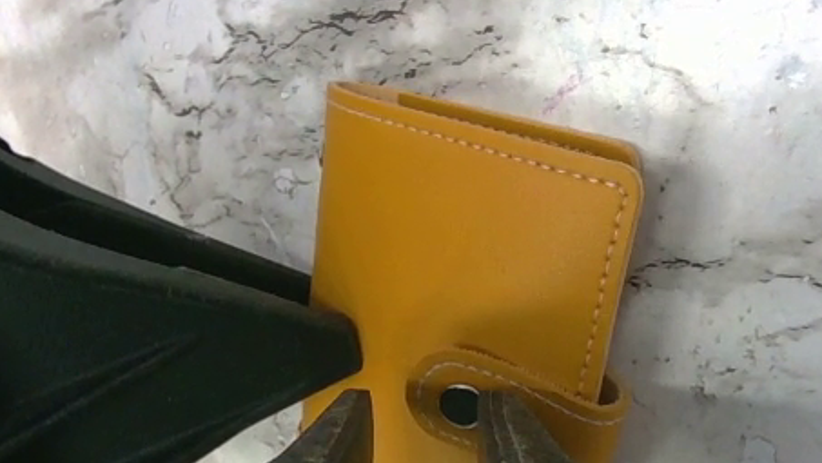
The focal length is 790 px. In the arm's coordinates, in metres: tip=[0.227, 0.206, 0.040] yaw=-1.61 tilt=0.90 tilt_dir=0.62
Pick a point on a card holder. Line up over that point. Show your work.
Card holder: at (481, 202)
Spot straight below the gripper: (458, 392)
Gap right in the image ≈ 0.005 m
Gap up in the image ≈ 0.038 m
Image right, in the arm's axes = (cos(yaw), sin(yaw)) = (cos(-1.61), sin(-1.61)) = (-0.039, -0.999)
Image up, in the arm's axes = (-sin(yaw), cos(yaw)) = (0.999, -0.039)
Move = gap right · image right + gap up · image up = 0.005 · (-0.039, -0.999) + 0.038 · (0.999, -0.039) = (0.038, -0.006) m
Goal = tip + move = (0.227, 0.206) + (0.038, -0.006) = (0.265, 0.200) m
Length of the move = √(0.038² + (-0.006)²) = 0.038 m
Lined up before the move (within 0.02 m)? 0.038 ≥ 0.02, so no
